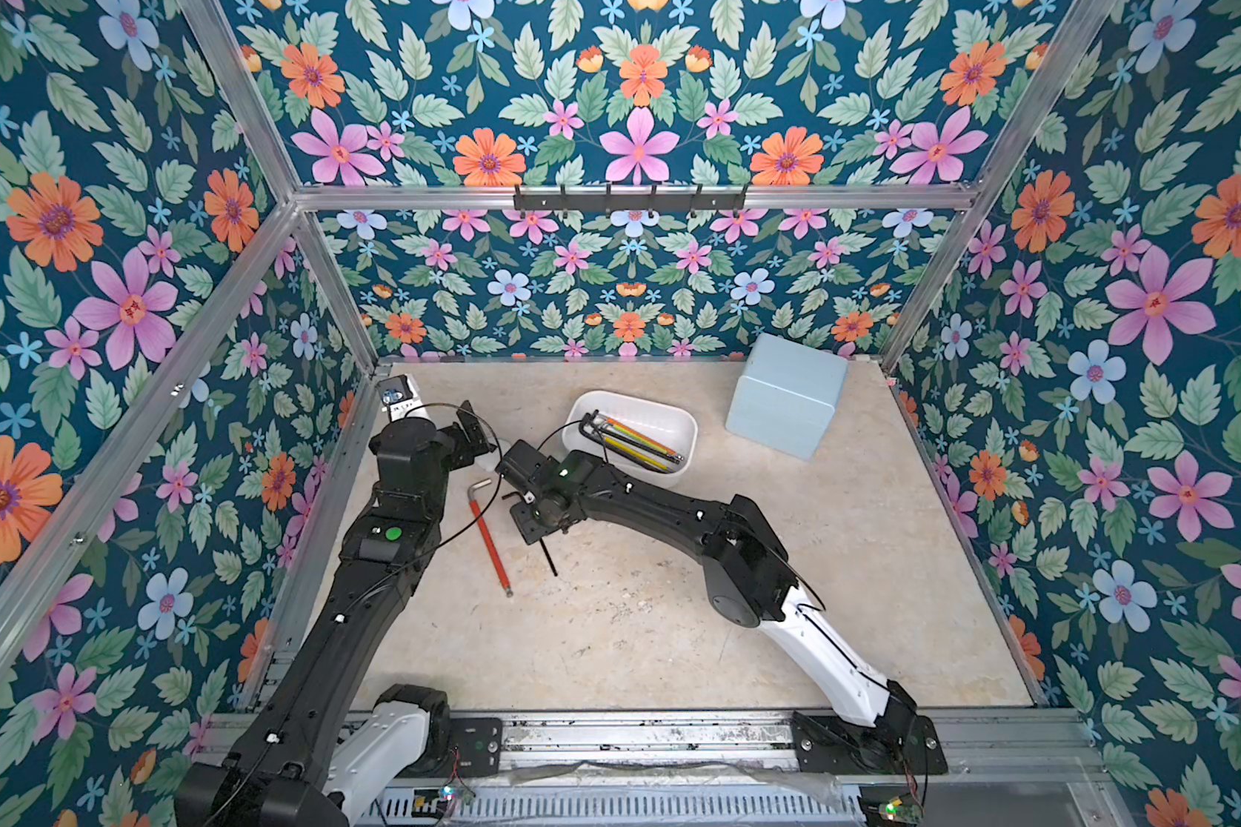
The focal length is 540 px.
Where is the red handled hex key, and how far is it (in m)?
(473, 505), 0.994 m
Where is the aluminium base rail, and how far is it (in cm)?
(810, 754), 74.1 cm
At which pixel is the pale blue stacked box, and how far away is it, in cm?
(789, 396), 94.9 cm
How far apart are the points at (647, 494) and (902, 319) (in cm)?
84.6
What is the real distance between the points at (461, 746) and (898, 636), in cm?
67.7
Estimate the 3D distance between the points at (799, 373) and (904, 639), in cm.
46.6
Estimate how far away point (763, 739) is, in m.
0.761
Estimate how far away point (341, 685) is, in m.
0.449
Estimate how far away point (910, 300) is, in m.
1.137
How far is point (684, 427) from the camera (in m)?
1.053
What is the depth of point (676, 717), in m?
0.783
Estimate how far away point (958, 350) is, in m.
1.036
